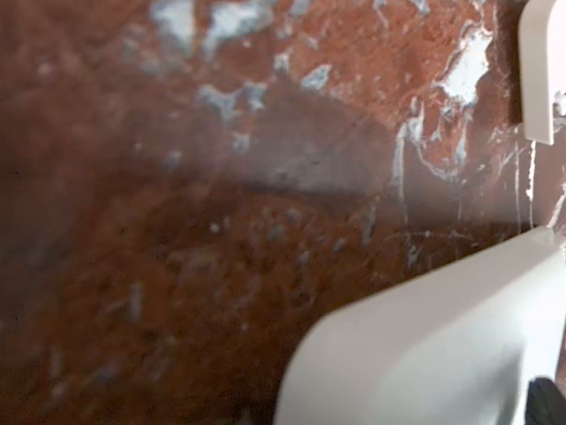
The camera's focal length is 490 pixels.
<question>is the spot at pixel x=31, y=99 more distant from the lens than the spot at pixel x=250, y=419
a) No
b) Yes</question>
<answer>a) No</answer>
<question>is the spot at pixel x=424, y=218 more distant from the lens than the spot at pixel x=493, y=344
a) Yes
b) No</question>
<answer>a) Yes</answer>
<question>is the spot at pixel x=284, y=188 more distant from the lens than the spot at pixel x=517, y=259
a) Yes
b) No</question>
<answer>b) No</answer>
